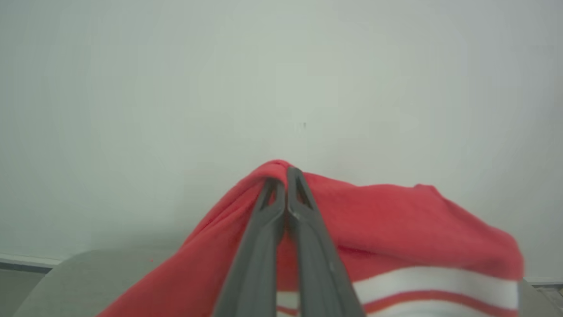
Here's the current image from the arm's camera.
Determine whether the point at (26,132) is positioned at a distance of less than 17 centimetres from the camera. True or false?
false
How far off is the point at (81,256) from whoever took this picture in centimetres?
40.4
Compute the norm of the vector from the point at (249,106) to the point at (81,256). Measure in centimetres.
42.5
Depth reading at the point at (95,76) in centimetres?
37.6
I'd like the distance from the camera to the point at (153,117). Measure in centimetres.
41.9
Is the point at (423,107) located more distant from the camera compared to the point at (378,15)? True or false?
true
